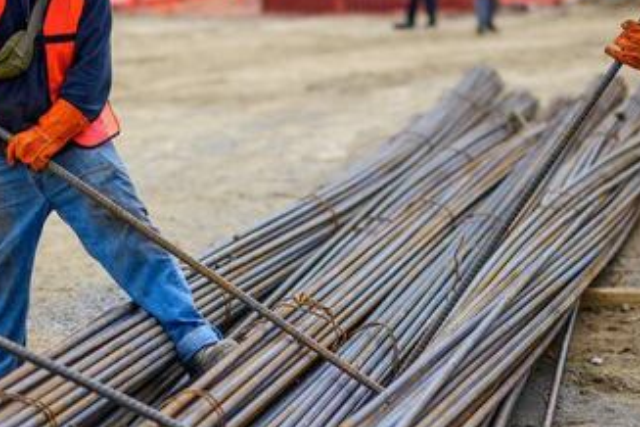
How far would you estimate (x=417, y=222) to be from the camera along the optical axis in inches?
321

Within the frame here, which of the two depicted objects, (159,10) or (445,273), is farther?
(159,10)

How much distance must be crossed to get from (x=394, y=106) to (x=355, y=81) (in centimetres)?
210

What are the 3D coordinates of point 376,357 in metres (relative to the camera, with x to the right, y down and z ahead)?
(0.22, 0.57, 6.36)

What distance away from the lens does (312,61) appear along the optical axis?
19.5m

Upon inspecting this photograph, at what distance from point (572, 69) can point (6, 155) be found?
11681 millimetres

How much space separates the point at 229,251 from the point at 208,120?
25.9 ft

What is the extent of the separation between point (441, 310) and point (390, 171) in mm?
2677

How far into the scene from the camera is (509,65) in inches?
694

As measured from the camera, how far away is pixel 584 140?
35.1 feet

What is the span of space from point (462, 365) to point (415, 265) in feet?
5.58

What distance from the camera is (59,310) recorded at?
27.5ft

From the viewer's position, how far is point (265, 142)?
44.8 feet

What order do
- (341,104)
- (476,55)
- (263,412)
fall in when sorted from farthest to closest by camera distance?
(476,55) > (341,104) > (263,412)

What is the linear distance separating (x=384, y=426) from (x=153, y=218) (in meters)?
5.65

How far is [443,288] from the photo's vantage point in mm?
7212

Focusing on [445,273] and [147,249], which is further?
[445,273]

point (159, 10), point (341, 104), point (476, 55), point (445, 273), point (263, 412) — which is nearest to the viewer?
point (263, 412)

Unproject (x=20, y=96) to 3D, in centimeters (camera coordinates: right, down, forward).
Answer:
(-111, -43, 595)

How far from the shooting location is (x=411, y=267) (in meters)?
7.43

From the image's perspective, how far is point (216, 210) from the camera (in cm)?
1081

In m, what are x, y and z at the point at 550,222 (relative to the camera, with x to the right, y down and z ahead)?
(1.17, 0.04, 8.18)

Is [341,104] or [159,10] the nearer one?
[341,104]
